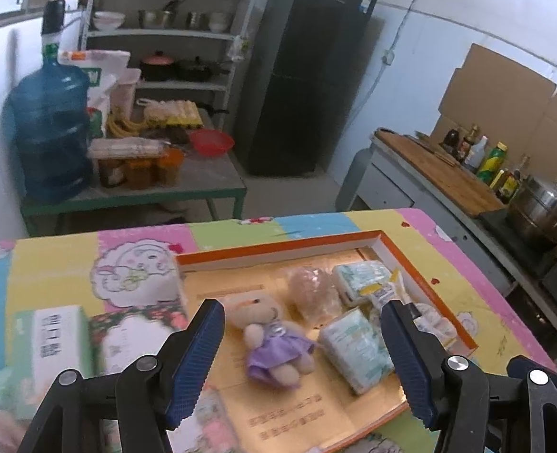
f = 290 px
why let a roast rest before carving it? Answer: Resting lets the juices settle back into the meat so less runs out when you cut it.
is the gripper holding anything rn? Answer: no, nothing
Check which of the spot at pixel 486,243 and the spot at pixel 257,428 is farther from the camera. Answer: the spot at pixel 486,243
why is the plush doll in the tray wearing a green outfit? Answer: The doll's outfit is purple, not green.
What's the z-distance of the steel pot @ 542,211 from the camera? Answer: approximately 68.0 cm
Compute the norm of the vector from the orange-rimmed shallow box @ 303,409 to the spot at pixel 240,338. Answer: approximately 9.1 cm
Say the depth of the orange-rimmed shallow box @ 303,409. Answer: approximately 22.5 cm
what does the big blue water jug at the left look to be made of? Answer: clear blue plastic
